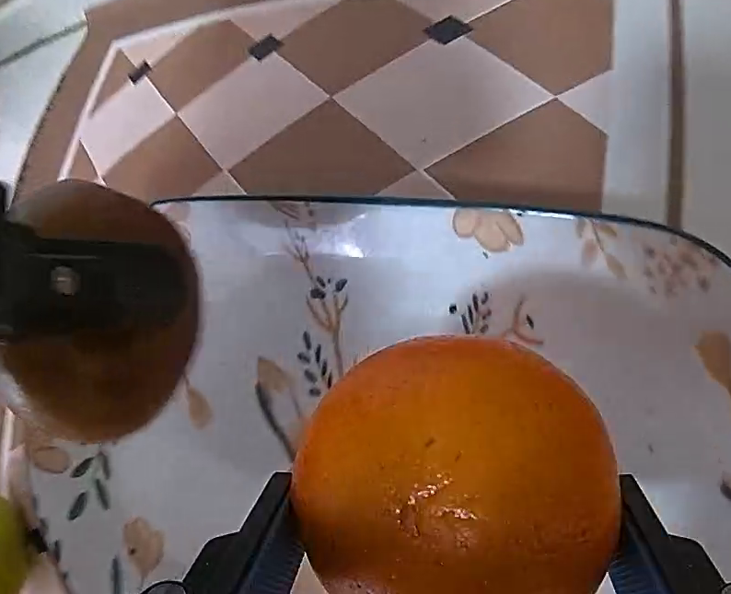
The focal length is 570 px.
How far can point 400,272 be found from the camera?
0.529 feet

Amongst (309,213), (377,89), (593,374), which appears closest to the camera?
(593,374)

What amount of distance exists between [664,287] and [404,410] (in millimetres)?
78

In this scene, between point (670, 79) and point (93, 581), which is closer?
point (670, 79)

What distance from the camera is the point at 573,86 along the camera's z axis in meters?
0.169

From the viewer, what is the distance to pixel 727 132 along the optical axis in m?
0.145

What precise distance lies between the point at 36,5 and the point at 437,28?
0.284 meters

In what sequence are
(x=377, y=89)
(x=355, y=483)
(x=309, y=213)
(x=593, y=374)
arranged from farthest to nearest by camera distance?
1. (x=377, y=89)
2. (x=309, y=213)
3. (x=593, y=374)
4. (x=355, y=483)

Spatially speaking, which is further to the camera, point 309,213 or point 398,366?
point 309,213

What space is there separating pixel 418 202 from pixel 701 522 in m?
0.113

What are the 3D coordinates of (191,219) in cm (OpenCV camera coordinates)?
(-6.0, -2.7, 18.7)

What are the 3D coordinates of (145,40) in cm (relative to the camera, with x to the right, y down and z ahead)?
(-12.3, -13.9, 27.2)

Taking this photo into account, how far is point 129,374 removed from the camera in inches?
4.72

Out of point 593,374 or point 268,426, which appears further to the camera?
point 268,426

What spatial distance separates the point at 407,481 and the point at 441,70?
0.153 meters

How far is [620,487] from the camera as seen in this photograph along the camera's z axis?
0.291ft

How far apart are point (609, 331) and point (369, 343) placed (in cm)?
6.9

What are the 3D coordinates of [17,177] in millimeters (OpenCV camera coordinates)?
(-215, -75, 296)

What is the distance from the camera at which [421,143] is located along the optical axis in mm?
186

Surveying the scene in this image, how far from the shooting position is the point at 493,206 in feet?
0.463

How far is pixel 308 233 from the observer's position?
16.9cm

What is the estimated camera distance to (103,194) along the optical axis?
0.127 m

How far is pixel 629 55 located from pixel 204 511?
0.691 feet
